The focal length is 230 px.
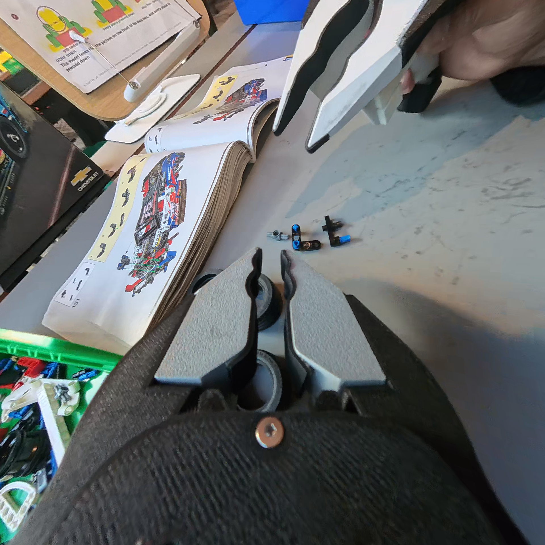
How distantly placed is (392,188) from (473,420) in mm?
168

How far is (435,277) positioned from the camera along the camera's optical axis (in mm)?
152

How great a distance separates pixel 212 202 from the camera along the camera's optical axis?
0.749 feet

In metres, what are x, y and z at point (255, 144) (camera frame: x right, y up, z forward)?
(-0.020, 0.155, 0.278)

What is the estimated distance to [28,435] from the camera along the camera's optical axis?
183mm

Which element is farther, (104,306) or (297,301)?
(104,306)

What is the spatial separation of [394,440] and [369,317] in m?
0.04

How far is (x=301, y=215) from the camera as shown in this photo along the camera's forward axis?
0.22 metres

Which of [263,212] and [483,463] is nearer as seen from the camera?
[483,463]

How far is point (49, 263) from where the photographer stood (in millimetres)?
342

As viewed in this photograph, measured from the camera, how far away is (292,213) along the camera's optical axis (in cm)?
22.3

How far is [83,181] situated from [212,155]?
1.061ft

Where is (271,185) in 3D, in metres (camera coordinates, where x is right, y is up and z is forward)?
(-0.001, 0.097, 0.254)

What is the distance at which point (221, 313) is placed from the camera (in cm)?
8.6

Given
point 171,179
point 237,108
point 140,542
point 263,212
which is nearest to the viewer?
point 140,542

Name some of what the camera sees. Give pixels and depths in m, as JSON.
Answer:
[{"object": "grey table", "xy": [427, 206], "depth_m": 0.177}, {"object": "open instruction book", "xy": [165, 236], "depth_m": 0.237}]

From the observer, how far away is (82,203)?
411 mm

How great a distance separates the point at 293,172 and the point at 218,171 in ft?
0.26
